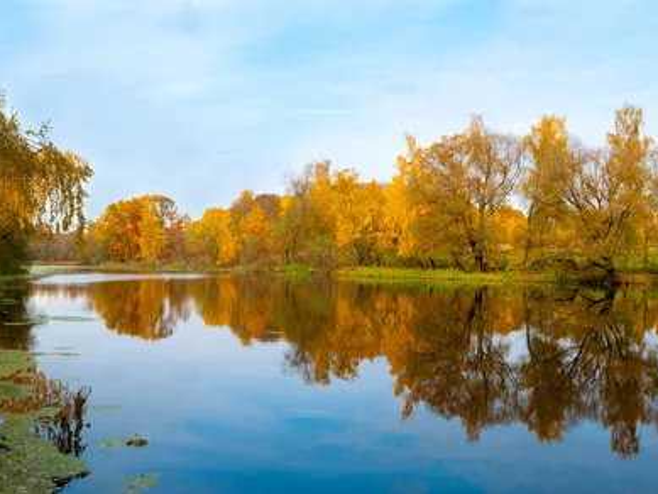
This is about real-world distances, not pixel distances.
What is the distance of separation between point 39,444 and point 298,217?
4823cm

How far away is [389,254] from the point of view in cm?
4913

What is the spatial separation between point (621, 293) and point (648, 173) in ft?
24.4

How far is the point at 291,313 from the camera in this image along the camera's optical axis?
19865 millimetres

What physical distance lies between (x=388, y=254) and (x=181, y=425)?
42595mm

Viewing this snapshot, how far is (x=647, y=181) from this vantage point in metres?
30.6

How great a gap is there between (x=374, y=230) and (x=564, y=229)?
18.6 m

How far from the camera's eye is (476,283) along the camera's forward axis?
123 feet

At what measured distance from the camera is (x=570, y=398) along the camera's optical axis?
823 cm

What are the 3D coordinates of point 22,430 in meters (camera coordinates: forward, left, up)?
(6.47, 3.18, -1.91)

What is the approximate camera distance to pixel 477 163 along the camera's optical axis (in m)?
38.5

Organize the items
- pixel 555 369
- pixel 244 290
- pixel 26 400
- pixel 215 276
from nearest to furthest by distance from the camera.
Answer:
pixel 26 400, pixel 555 369, pixel 244 290, pixel 215 276

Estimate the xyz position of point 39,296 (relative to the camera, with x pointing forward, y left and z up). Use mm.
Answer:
(26663, 12403, -2144)

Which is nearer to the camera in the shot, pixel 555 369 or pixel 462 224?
pixel 555 369

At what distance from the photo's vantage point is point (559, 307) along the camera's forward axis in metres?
21.2

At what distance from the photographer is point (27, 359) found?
10563 millimetres

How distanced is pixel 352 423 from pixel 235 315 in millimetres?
12771

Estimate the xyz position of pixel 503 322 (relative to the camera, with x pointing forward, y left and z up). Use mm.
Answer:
(16778, -4900, -2114)

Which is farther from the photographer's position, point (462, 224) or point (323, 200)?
point (323, 200)

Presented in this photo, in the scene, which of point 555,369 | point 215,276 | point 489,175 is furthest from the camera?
point 215,276

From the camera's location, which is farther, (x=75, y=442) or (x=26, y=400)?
(x=26, y=400)

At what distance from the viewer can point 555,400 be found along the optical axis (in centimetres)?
817

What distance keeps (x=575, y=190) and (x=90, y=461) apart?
30.8 m
